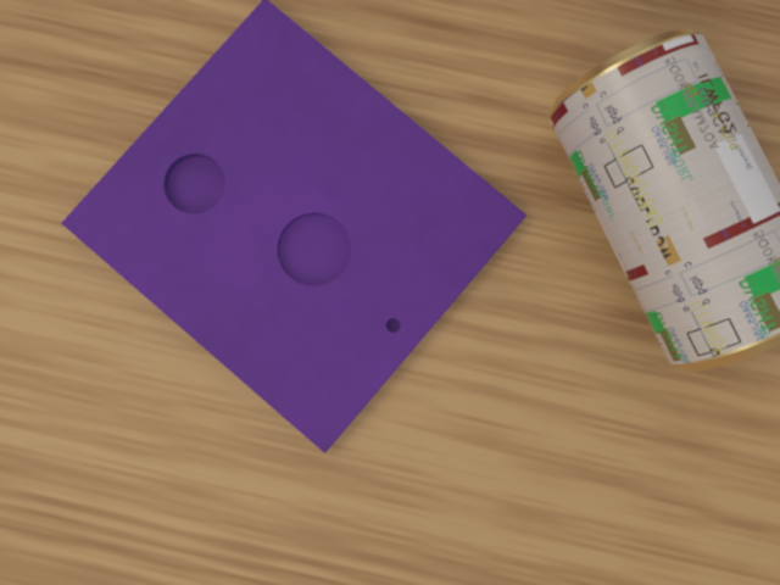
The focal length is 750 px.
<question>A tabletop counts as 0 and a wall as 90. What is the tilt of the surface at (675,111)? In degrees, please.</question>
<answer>About 6 deg</answer>
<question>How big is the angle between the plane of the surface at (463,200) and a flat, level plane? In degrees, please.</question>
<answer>About 0 deg</answer>
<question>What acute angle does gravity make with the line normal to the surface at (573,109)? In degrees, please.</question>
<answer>About 64 deg</answer>
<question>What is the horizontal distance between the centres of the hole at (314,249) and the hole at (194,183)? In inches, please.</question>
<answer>About 2.4 in</answer>
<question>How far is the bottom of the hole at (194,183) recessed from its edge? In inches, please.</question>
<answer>About 0.2 in</answer>
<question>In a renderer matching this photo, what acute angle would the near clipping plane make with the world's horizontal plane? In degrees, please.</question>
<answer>About 5 deg</answer>
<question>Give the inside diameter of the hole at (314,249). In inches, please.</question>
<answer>About 1.3 in</answer>
